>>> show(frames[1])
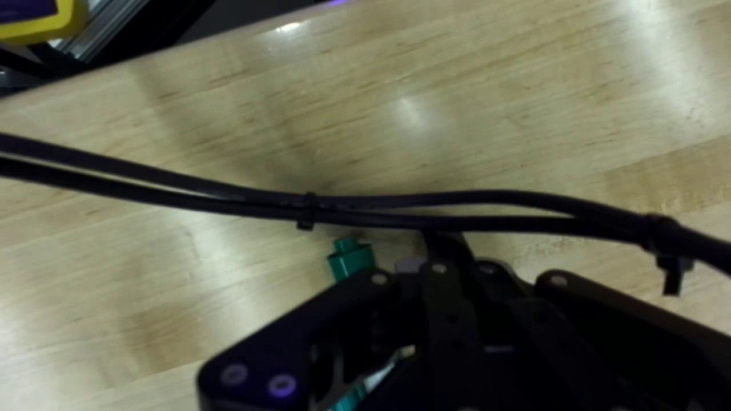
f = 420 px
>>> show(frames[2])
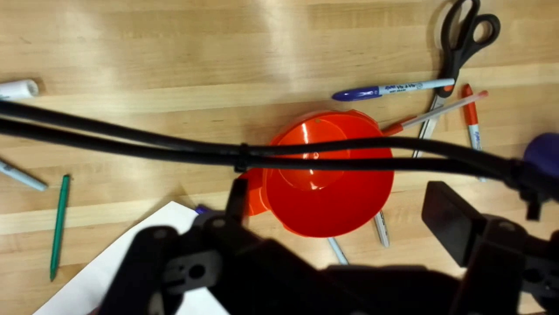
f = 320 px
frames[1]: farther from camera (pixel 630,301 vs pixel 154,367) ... Pixel 154,367.
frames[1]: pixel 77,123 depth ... 169 millimetres.
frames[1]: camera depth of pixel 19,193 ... 169 millimetres.
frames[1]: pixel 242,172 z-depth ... 170 millimetres.
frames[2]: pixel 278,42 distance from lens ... 357 millimetres.
